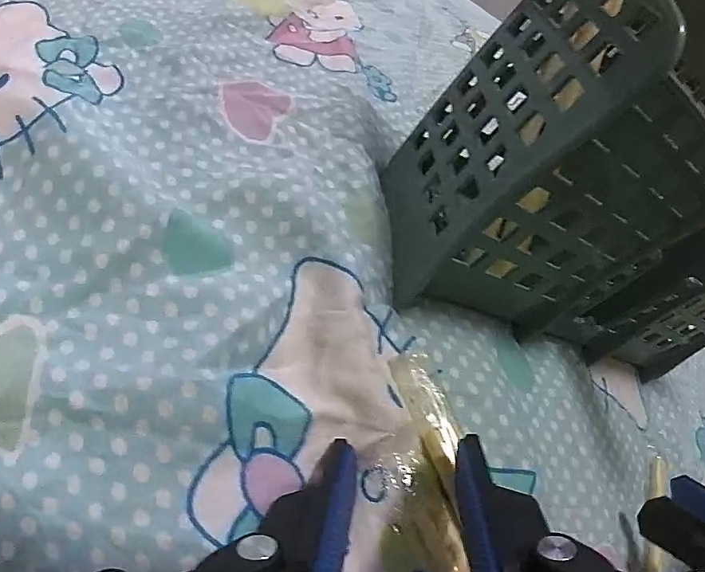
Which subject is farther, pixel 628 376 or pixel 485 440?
pixel 628 376

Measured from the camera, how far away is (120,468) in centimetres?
8.6

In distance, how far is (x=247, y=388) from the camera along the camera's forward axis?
11.2 cm

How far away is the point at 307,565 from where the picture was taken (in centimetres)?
7.3

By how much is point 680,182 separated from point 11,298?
174 millimetres

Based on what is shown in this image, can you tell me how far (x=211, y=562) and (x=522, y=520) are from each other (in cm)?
5.8

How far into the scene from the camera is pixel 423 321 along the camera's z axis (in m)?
0.156

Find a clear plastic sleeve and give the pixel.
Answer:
[435, 472]

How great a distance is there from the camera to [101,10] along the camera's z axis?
0.157 metres

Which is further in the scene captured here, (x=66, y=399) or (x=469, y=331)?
(x=469, y=331)

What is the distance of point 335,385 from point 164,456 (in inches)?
1.91

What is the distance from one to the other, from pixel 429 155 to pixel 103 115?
110 mm

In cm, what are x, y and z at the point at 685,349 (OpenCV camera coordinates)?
(17.1, 2.9, 21.0)

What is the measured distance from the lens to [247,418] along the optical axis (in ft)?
0.352

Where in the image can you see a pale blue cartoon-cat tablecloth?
[22, 217]

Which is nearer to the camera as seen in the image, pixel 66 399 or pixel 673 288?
pixel 66 399

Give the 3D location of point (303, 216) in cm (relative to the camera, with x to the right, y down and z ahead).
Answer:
(-1.5, -2.2, 15.1)

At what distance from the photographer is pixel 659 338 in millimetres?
201

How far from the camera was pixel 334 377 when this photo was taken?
0.126m
